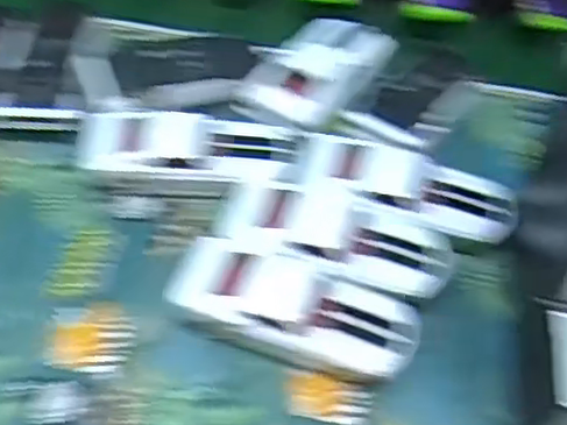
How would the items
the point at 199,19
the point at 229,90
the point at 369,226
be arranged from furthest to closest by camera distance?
the point at 199,19, the point at 229,90, the point at 369,226

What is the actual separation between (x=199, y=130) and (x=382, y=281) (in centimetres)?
15.7

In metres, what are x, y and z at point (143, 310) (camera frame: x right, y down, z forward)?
(-0.083, 0.058, 0.451)

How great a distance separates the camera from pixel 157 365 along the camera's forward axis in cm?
43.1

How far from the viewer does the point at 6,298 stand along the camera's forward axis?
0.450 m

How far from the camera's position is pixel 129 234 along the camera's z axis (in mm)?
481

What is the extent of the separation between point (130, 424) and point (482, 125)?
12.69 inches

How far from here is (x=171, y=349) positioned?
43.7 cm

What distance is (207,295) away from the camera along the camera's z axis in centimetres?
42.6

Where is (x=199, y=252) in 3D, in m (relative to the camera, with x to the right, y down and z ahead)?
(-0.050, 0.024, 0.451)

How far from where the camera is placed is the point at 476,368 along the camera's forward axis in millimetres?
447

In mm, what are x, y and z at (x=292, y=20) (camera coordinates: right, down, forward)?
(7, -156, 624)

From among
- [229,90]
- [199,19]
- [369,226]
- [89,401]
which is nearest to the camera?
[89,401]

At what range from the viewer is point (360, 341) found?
422 millimetres

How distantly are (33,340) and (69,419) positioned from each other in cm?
5.5

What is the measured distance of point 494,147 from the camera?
539 mm

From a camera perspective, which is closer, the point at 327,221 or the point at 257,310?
the point at 257,310

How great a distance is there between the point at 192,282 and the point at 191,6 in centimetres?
28.6

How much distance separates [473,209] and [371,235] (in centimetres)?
7.5

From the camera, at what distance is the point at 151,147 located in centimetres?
49.0

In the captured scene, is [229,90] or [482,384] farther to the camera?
[229,90]

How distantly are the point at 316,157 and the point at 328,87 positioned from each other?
6.4 cm
